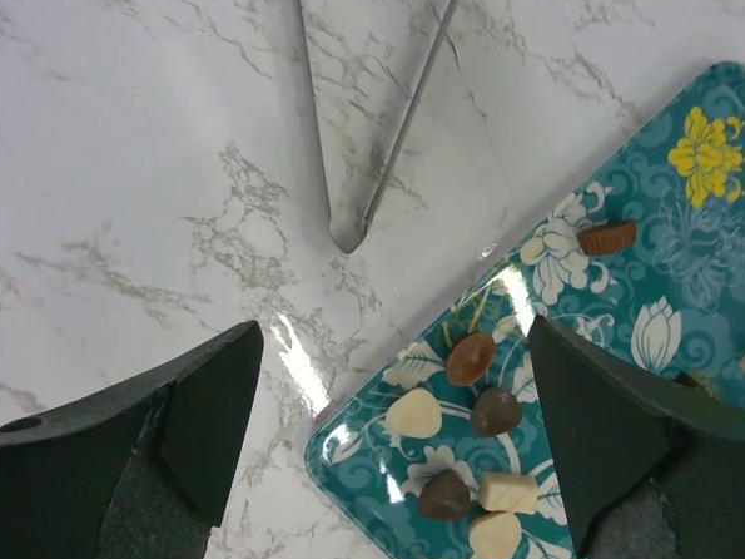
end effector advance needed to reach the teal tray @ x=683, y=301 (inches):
4.3
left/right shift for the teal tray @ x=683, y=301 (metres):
right by 0.191
